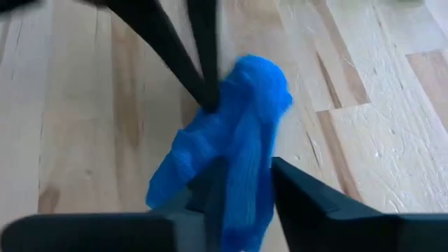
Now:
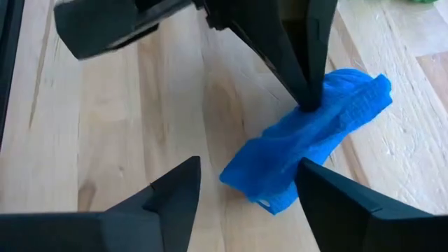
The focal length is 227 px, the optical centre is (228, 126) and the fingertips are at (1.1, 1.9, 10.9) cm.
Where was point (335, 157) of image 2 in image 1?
[321, 159]
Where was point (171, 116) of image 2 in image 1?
[146, 116]
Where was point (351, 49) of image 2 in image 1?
[340, 45]
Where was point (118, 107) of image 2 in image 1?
[88, 104]
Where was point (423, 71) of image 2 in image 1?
[412, 69]
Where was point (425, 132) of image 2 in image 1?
[414, 133]
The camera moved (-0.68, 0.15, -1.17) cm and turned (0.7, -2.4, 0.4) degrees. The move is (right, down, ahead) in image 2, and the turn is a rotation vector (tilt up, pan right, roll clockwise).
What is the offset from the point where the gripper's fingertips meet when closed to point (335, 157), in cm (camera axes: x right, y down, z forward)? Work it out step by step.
In image 1: (321, 159)
Lens distortion: small
With the camera's turn undone = (321, 159) rotated by (-0.7, 2.4, -0.4) degrees = (333, 162)
Disparity in y = 162 - 157 = 5 px, too small to triangulate
Estimated depth ≈ 15.1 cm
Right of the camera = (x - centre x) · depth / focal length = (335 - 228) · 15.1 / 227 = 7.1 cm
Down from the camera = (y - centre y) · depth / focal length = (157 - 126) · 15.1 / 227 = 2.1 cm
Offset = (right, down, depth) - fingertips = (7.1, 2.1, 15.1) - (1.1, 1.9, 10.9) = (6.0, 0.2, 4.2) cm
Would closing now pinch that exact spot? no
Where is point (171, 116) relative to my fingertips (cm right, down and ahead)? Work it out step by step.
In image 1: (146, 116)
Lens distortion: small
With the camera's turn undone = (146, 116) rotated by (-0.7, 2.4, -0.4) degrees = (157, 119)
Disparity in x = 157 - 171 = -14 px
Pixels from centre = 157 - 228 = -71 px
Depth = (focal length · move right - pixels from centre · move ahead) / disparity = (227 · (-0.68) - (-71) · (-1.17)) / (-14) = (-154.36 - 83.07) / (-14) = -237.43 / (-14) = 17.0 cm
Right of the camera = (x - centre x) · depth / focal length = (171 - 228) · 17.0 / 227 = -4.3 cm
Down from the camera = (y - centre y) · depth / focal length = (116 - 126) · 17.0 / 227 = -0.7 cm
Offset = (right, down, depth) - fingertips = (-4.3, -0.7, 17.0) - (1.1, 1.9, 10.9) = (-5.4, -2.6, 6.1) cm
Would closing now pinch that exact spot? no
